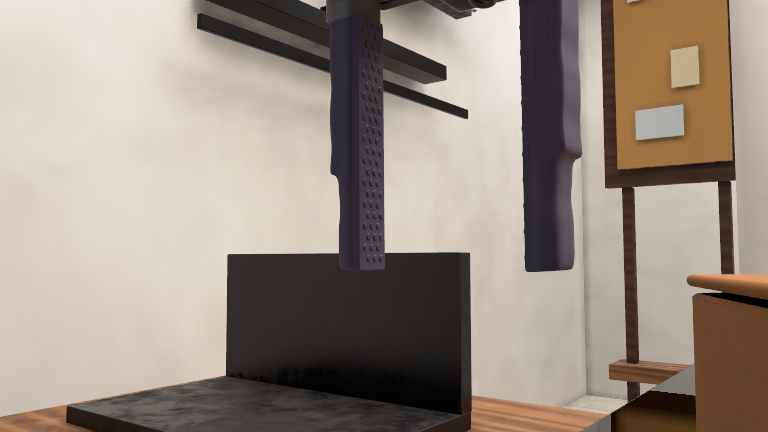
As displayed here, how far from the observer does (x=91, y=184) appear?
1587mm

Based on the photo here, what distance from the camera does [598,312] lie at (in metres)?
4.191

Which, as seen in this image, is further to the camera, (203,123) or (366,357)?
(203,123)

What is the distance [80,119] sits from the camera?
61.87 inches

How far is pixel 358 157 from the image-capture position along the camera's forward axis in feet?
0.812

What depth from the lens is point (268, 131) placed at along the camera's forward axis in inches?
81.27

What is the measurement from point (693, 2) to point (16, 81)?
2.342 m

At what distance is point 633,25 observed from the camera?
104.16 inches

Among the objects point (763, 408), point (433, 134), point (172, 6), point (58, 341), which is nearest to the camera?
point (763, 408)

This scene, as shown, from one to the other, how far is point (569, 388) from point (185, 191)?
2982mm

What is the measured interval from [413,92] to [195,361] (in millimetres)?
1244

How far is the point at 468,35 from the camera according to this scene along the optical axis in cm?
314.2

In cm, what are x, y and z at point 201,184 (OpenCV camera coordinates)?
(-52.0, -9.0, 184.9)

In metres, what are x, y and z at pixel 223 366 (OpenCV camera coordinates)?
(-0.466, 0.437, 1.885)

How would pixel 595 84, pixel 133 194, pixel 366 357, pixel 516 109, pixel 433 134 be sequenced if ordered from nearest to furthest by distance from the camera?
pixel 366 357, pixel 133 194, pixel 433 134, pixel 516 109, pixel 595 84

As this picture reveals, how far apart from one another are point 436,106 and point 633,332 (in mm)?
1216

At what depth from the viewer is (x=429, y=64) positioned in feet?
8.422

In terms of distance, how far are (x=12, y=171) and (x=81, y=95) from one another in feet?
0.829

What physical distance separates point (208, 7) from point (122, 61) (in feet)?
1.146

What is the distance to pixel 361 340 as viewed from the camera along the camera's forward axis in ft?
3.575

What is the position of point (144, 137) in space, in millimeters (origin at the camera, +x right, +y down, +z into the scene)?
(-631, -207, 1709)

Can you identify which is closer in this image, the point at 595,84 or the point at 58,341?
the point at 58,341

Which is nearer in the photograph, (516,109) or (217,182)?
(217,182)
